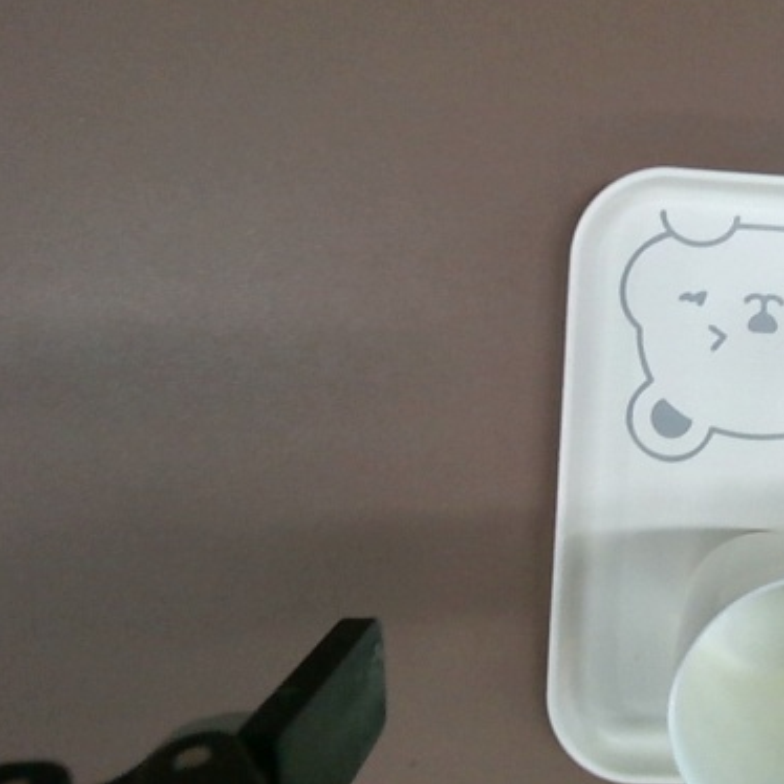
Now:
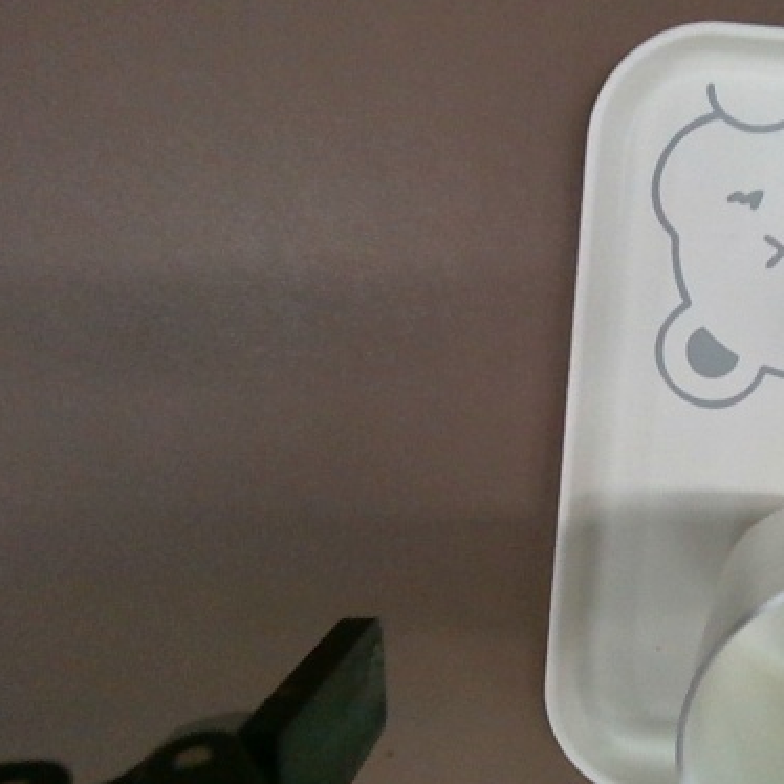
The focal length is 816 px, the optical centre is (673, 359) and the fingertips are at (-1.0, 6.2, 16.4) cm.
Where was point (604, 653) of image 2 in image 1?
[593, 664]
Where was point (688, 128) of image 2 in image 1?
[647, 245]
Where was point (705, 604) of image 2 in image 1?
[675, 620]
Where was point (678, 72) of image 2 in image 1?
[639, 201]
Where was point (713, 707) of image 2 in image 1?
[686, 698]
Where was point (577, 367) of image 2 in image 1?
[566, 434]
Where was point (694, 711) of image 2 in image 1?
[674, 701]
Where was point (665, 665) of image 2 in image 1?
[642, 672]
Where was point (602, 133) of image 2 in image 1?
[582, 250]
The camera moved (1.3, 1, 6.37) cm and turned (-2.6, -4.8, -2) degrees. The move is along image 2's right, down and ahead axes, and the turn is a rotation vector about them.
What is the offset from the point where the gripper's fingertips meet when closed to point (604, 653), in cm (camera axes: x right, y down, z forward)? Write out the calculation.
Same point in image 1: (593, 664)
Lens distortion: small
Without the rotation = (593, 664) rotated by (2.6, 4.8, 2) degrees = (653, 619)
Parallax in x = 653 - 604 = 49 px
Pixels from centre = 653 - 673 = -20 px
Depth = (focal length × move right - pixels from centre × move ahead) / parallax = (816 × 1.3 - (-20) × 6.37) / 49 = (1060.8 - (-127.4)) / 49 = 1188.2 / 49 = 24.2 cm
Right of the camera = (x - centre x) × depth / focal length = (604 - 673) × 24.2 / 816 = -2.0 cm
Down from the camera = (y - centre y) × depth / focal length = (653 - 359) × 24.2 / 816 = 8.7 cm
Offset = (right, down, depth) - fingertips = (-2.0, 8.7, 24.2) - (-1.0, 6.2, 16.4) = (-1.0, 2.5, 7.8) cm
If I closed now, would that point be between the fingertips? no
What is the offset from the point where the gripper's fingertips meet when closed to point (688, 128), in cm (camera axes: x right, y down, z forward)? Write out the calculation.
Same point in image 1: (647, 245)
Lens distortion: small
Without the rotation = (647, 245) rotated by (2.6, 4.8, 2) degrees = (720, 207)
Parallax in y = 207 - 128 = 79 px
Pixels from centre = 207 - 359 = -152 px
Depth = (focal length × move down - pixels from centre × move ahead) / parallax = (816 × 1 - (-152) × 6.37) / 79 = (816 - (-968.24)) / 79 = 1784.24 / 79 = 22.6 cm
Right of the camera = (x - centre x) × depth / focal length = (688 - 673) × 22.6 / 816 = 0.4 cm
Down from the camera = (y - centre y) × depth / focal length = (128 - 359) × 22.6 / 816 = -6.4 cm
Offset = (right, down, depth) - fingertips = (0.4, -6.4, 22.6) - (-1.0, 6.2, 16.4) = (1.4, -12.6, 6.2) cm
If I closed now, would that point be between the fingertips? no
